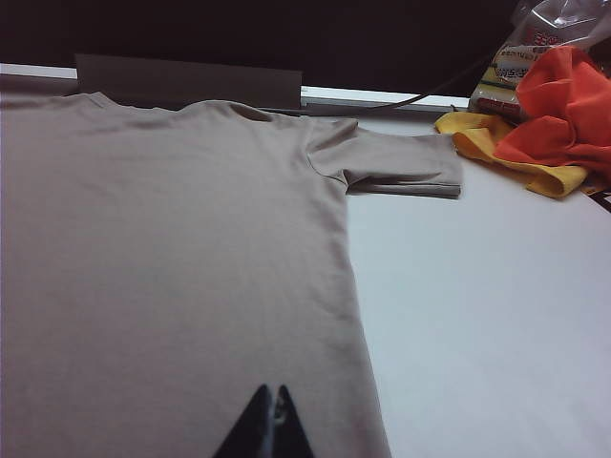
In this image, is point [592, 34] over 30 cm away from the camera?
yes
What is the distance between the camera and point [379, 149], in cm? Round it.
About 61 cm.
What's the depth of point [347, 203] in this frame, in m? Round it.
0.46 m from the camera.
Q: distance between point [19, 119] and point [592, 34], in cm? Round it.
They're about 80 cm apart.
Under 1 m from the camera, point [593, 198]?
yes
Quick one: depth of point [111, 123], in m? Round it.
Its depth is about 0.60 m.
